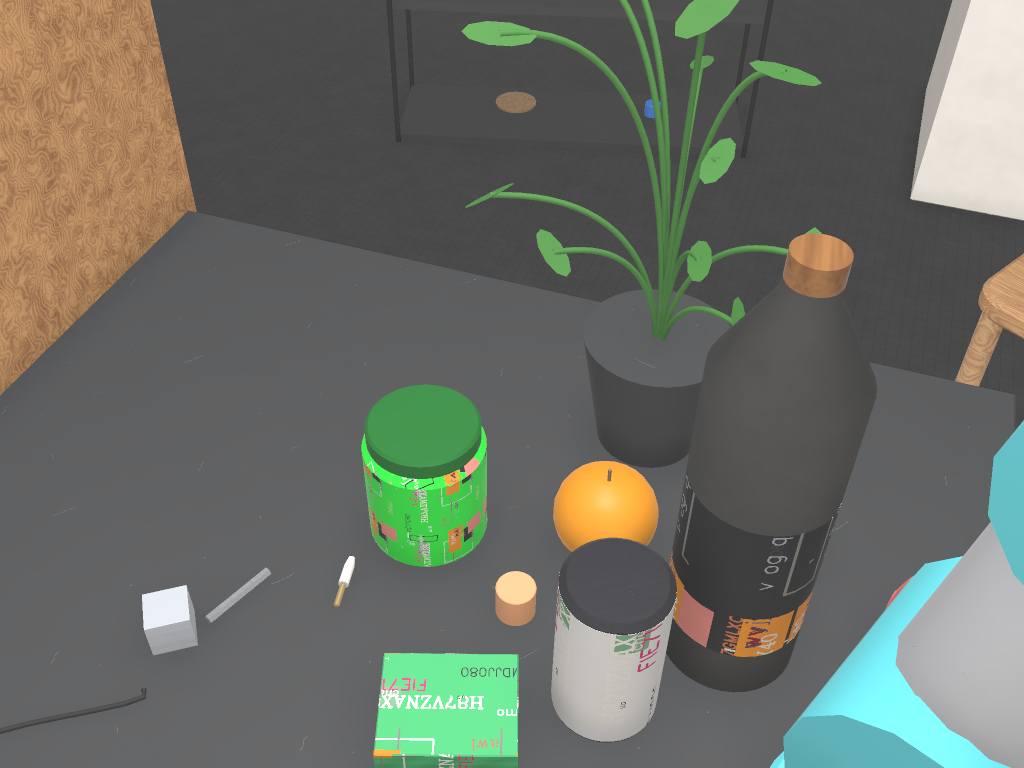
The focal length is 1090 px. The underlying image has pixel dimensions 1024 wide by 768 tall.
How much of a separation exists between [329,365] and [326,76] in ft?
6.084

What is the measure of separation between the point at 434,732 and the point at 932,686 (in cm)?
29.9

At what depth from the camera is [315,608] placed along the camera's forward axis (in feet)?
2.410

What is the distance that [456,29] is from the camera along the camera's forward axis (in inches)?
110.04

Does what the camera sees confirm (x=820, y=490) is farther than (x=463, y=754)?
No

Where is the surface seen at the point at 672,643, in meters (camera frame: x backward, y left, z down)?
(-0.697, -0.103, 0.166)

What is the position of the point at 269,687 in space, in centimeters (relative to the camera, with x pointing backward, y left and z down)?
(-69.0, 15.4, 19.2)

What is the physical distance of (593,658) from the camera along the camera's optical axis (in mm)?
604

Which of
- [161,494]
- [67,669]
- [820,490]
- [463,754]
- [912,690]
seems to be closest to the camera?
[912,690]

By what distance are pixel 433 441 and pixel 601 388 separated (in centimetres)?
14.8

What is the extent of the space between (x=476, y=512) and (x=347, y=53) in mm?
2179

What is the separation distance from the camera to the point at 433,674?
66.5 centimetres

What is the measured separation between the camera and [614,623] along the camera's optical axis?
1.915ft

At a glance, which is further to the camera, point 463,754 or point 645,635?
point 463,754

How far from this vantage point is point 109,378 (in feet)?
2.953

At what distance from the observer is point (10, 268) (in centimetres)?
86.1

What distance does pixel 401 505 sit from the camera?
28.10 inches
